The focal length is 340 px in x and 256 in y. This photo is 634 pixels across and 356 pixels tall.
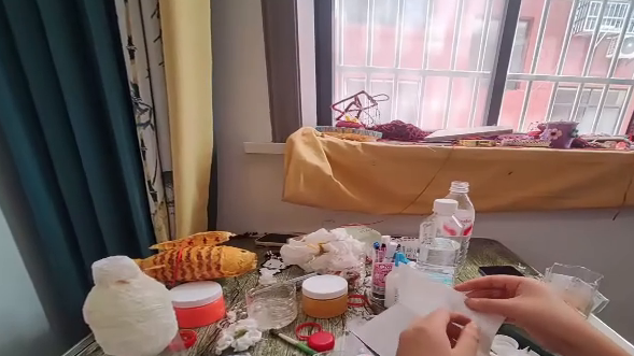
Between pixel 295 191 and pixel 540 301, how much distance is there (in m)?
0.51

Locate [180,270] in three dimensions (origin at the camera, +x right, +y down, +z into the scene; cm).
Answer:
(-19.2, 17.9, 51.3)

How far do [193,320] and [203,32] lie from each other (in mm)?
622

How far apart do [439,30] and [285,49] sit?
983 millimetres

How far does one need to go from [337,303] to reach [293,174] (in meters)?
0.35

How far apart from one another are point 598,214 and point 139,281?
1043 mm

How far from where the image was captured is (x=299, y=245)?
58.1cm

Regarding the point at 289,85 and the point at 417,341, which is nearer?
the point at 417,341

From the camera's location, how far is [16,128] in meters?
0.62

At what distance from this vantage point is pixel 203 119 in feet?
2.38

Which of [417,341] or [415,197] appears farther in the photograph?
[415,197]

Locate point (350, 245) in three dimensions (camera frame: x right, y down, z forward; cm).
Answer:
(5.7, 15.1, 55.9)

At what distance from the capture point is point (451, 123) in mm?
1526

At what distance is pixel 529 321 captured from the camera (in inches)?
10.25

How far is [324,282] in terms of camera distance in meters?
0.49

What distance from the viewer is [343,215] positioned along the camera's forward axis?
2.726 feet

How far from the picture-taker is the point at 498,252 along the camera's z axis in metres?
0.73

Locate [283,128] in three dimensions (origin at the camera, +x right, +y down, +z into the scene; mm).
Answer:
(-66, -136, 812)

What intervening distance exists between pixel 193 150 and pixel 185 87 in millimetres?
136

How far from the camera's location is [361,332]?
16.34 inches
